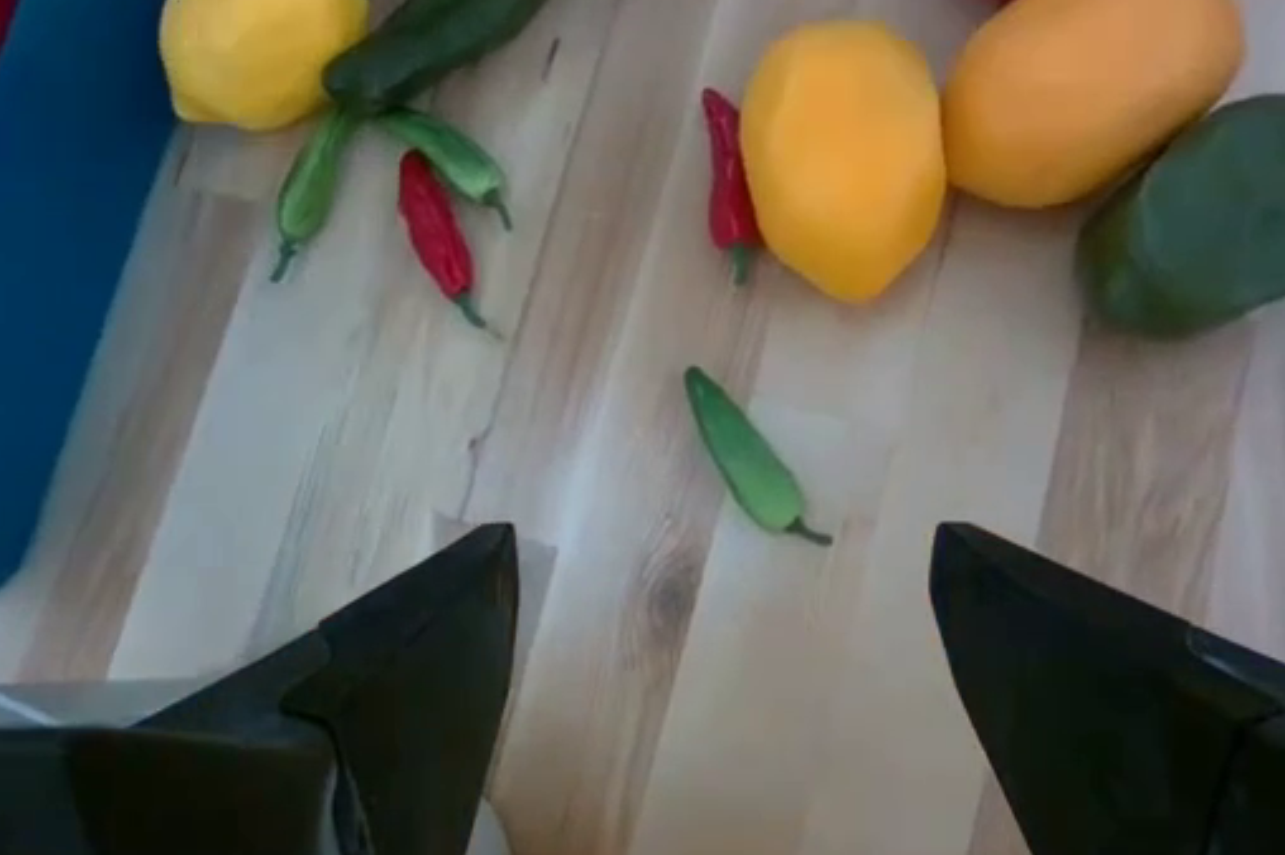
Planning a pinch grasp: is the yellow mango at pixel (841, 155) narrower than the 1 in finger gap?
No
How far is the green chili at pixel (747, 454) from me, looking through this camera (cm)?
Maybe 23.3 cm.
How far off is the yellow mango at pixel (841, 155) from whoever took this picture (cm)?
Estimated at 20.7 cm.
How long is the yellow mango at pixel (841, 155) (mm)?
close to 75 mm
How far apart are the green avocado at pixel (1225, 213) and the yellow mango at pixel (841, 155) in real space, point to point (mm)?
I get 93 mm.
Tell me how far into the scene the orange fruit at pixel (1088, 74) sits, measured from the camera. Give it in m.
Estimated at 0.199 m.
